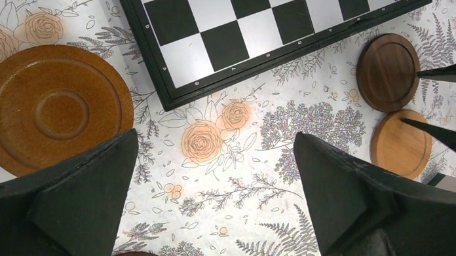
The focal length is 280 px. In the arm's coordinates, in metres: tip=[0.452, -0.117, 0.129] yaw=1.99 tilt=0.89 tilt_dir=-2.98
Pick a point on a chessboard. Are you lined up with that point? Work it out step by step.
Chessboard: at (270, 4)
Where the gripper would land if lowered vertically: (180, 122)
Offset right in the picture ≈ 0.075 m
Offset up in the picture ≈ 0.108 m
Picture right, in the arm's axes = (cos(yaw), sin(yaw)) = (cos(1.99), sin(1.99)) = (-0.407, 0.913)
Picture up, in the arm's axes = (-sin(yaw), cos(yaw)) = (-0.913, -0.407)
Move = offset right × picture right + offset up × picture up = 0.075 × (-0.407, 0.913) + 0.108 × (-0.913, -0.407) = (-0.129, 0.025) m
New position = tip + move = (0.452, -0.117) + (-0.129, 0.025) = (0.323, -0.092) m
Length of the move = √((-0.129)² + 0.025²) = 0.131 m
Lined up (within 0.02 m)? 0.131 ≥ 0.02, so no
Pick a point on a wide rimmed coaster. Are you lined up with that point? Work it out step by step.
Wide rimmed coaster: at (53, 109)
Where the gripper would land if lowered vertically: (180, 122)
Offset right in the picture ≈ -0.101 m
Offset up in the picture ≈ 0.013 m
Picture right, in the arm's axes = (cos(yaw), sin(yaw)) = (cos(1.99), sin(1.99)) = (-0.407, 0.913)
Picture up, in the arm's axes = (-sin(yaw), cos(yaw)) = (-0.913, -0.407)
Move = offset right × picture right + offset up × picture up = -0.101 × (-0.407, 0.913) + 0.013 × (-0.913, -0.407) = (0.029, -0.098) m
New position = tip + move = (0.452, -0.117) + (0.029, -0.098) = (0.481, -0.215) m
Length of the move = √(0.029² + (-0.098)²) = 0.102 m
Lined up (within 0.02 m)? 0.102 ≥ 0.02, so no
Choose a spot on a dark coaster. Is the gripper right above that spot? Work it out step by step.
Dark coaster: at (388, 71)
Where the gripper would land if lowered vertically: (180, 122)
Offset right in the picture ≈ 0.236 m
Offset up in the picture ≈ 0.055 m
Picture right, in the arm's axes = (cos(yaw), sin(yaw)) = (cos(1.99), sin(1.99)) = (-0.407, 0.913)
Picture up, in the arm's axes = (-sin(yaw), cos(yaw)) = (-0.913, -0.407)
Move = offset right × picture right + offset up × picture up = 0.236 × (-0.407, 0.913) + 0.055 × (-0.913, -0.407) = (-0.146, 0.193) m
New position = tip + move = (0.452, -0.117) + (-0.146, 0.193) = (0.306, 0.076) m
Length of the move = √((-0.146)² + 0.193²) = 0.242 m
Lined up (within 0.02 m)? 0.242 ≥ 0.02, so no
